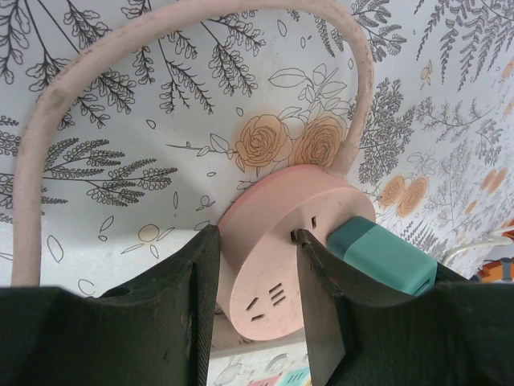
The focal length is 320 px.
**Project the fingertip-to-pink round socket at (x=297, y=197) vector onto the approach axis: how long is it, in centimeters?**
0.9

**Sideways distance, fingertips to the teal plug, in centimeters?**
right by 5.1

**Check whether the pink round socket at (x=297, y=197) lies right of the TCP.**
yes

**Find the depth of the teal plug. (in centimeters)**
15.2

